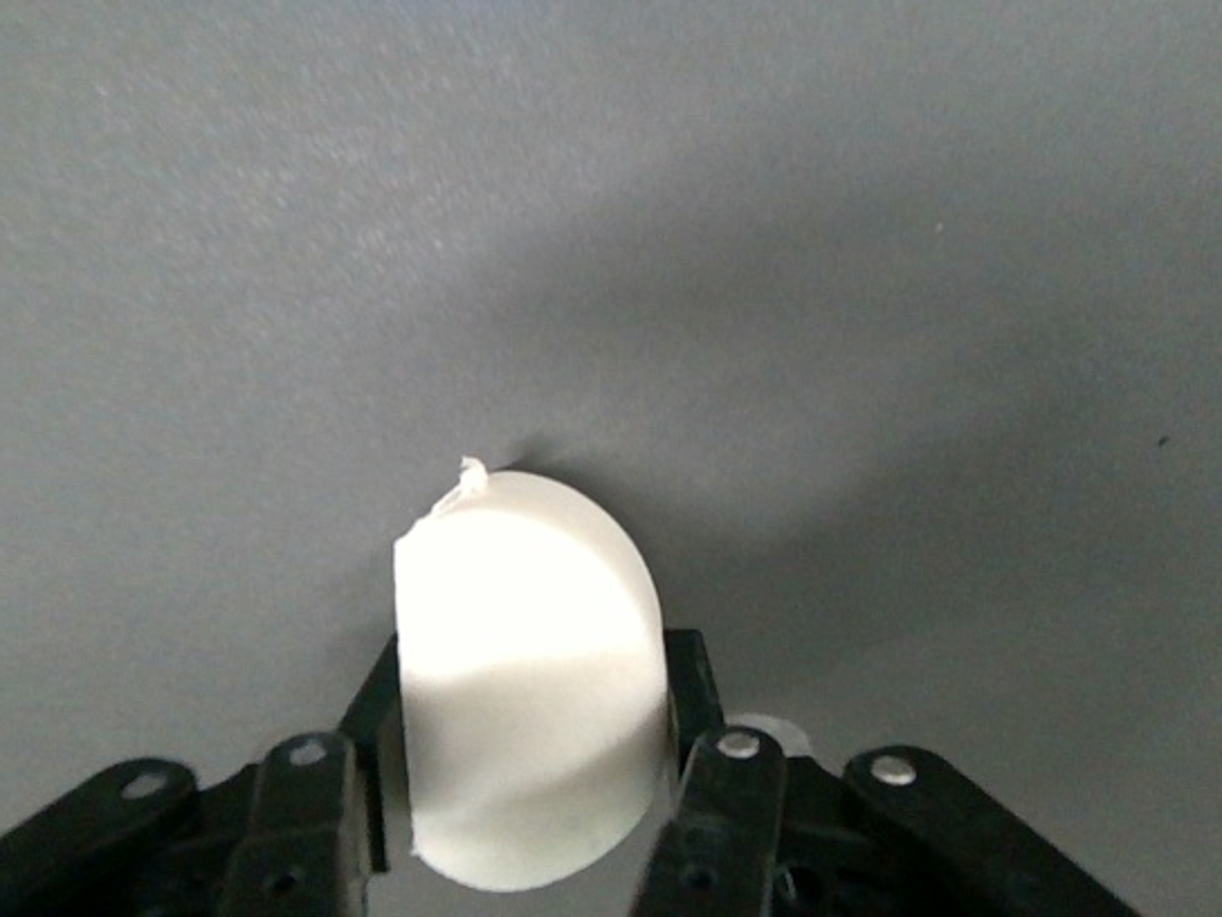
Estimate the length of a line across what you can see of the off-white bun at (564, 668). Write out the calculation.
Actual size ≈ 4.2 cm
Edge pixels: (401, 683), (665, 660)
Size in the image = √((665 - 401)² + (683 - 660)²) = 265 px
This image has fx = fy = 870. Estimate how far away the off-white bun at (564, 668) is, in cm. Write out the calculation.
Distance = focal length · actual size / size in the image = 870 · 4.2 / 265 = 13.8 cm
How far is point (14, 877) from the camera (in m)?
0.094
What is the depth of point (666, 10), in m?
0.149
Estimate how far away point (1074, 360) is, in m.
0.159
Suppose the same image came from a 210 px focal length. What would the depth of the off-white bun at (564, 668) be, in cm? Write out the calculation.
Distance = focal length · actual size / size in the image = 210 · 4.2 / 265 = 3.3 cm
